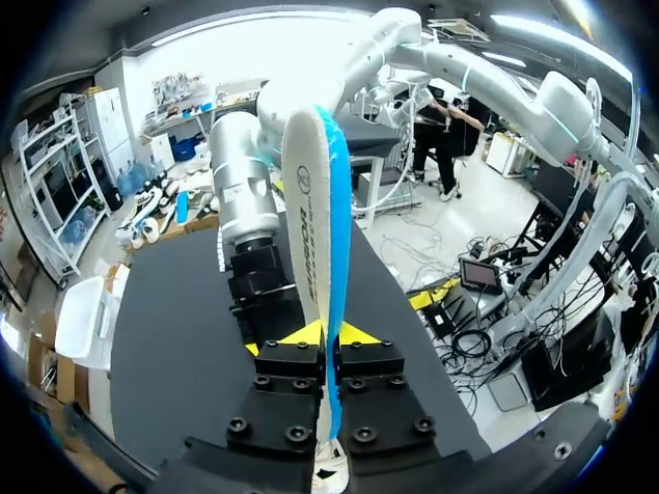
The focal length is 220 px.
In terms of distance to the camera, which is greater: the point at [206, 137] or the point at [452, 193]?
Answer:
The point at [206, 137] is more distant.
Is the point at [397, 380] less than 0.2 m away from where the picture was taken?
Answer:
yep
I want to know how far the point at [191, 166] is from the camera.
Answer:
1.16 m or so.
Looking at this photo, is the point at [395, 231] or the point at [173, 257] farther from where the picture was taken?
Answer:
The point at [395, 231] is the more distant one.
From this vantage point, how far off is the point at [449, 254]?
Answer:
1.52 m from the camera.
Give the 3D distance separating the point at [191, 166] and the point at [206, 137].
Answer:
I'd say 2.74 m.
